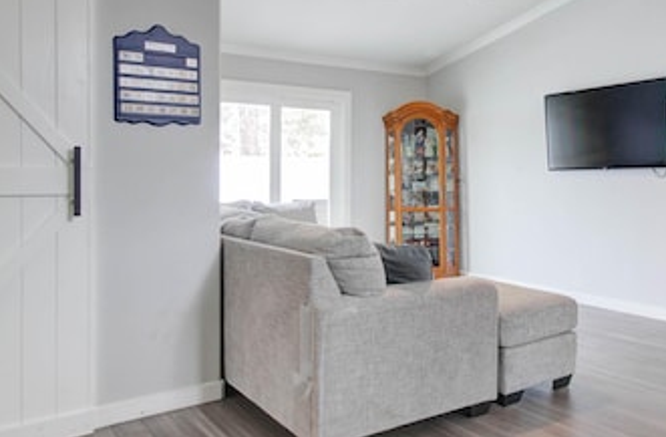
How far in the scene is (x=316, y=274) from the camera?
234 centimetres

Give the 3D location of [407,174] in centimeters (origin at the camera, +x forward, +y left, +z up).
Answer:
(672, -88, 51)

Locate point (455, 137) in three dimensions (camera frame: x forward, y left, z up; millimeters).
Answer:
(6661, -1439, 931)

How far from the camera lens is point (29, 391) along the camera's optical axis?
264cm

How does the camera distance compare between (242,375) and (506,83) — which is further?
(506,83)

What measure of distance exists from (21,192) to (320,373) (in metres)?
1.46

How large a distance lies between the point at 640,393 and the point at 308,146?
4352 mm

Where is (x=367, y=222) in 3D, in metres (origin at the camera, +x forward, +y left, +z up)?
(6.73, -0.42, -0.04)

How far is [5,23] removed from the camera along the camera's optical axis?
8.37 feet

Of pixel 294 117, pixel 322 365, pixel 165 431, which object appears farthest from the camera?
pixel 294 117

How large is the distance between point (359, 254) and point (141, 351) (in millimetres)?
1198

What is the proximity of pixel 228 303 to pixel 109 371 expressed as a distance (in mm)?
608

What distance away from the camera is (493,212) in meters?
6.23

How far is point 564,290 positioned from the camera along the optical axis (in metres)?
5.40

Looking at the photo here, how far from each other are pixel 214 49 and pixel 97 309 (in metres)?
1.36

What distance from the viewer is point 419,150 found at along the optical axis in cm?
671

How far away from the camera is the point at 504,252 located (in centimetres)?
611

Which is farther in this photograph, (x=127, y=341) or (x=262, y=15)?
(x=262, y=15)

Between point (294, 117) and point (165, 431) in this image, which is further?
point (294, 117)

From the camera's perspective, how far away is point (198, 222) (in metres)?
3.02

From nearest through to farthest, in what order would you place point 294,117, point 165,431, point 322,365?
point 322,365
point 165,431
point 294,117

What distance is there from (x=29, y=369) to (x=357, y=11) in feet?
13.1

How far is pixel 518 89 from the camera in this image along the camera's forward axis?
5.81 m
